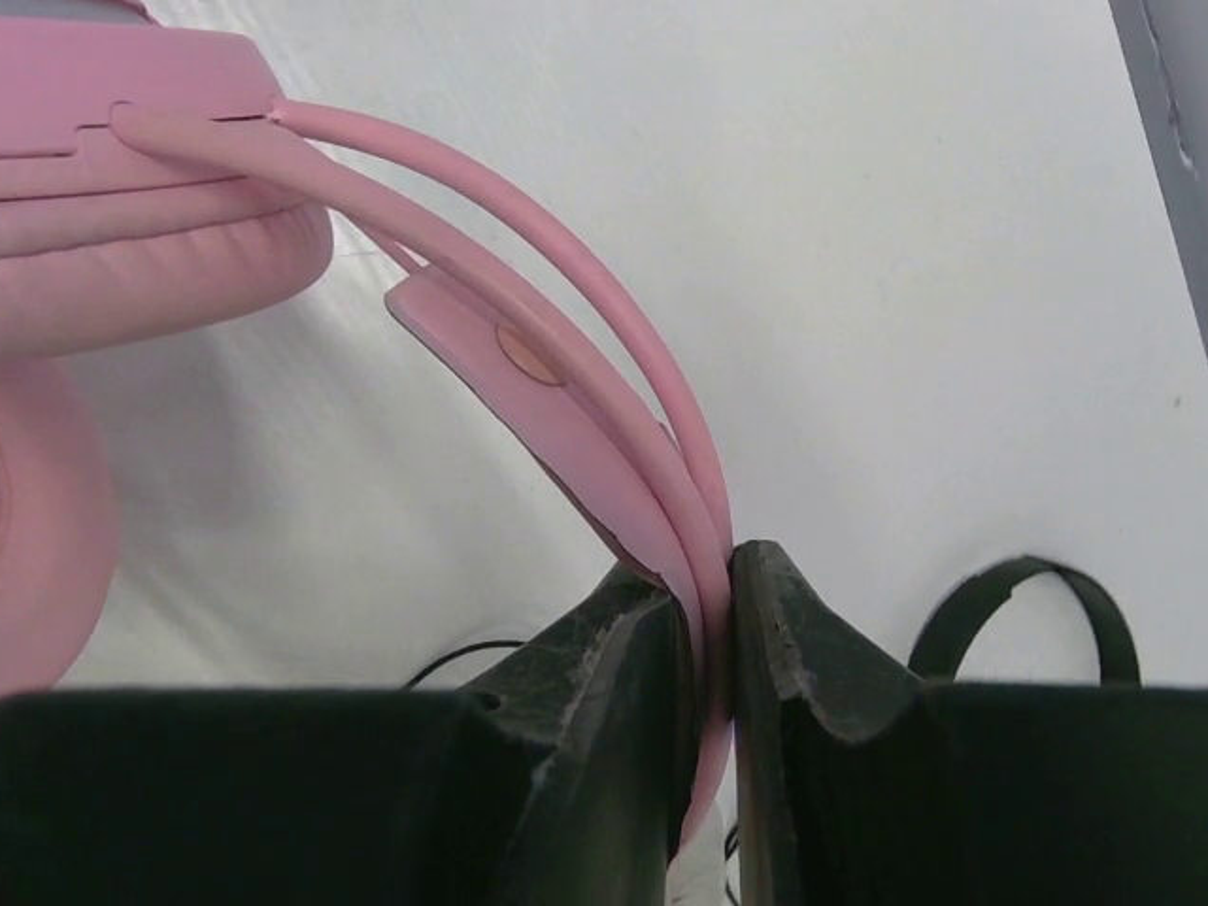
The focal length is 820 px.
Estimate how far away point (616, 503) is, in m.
0.109
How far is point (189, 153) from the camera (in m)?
0.098
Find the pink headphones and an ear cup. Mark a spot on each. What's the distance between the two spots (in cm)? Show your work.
Pink headphones: pixel (134, 189), depth ≈ 9.9 cm
Ear cup: pixel (78, 272), depth ≈ 9.6 cm
Gap across the image ≈ 1.2 cm
Depth gap = 9.9 − 9.6 = 0.3 cm
Straight-line distance = √(gap across the image² + depth gap²) = √(1.2² + 0.3²) = 1.2 cm
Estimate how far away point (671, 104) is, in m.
0.315
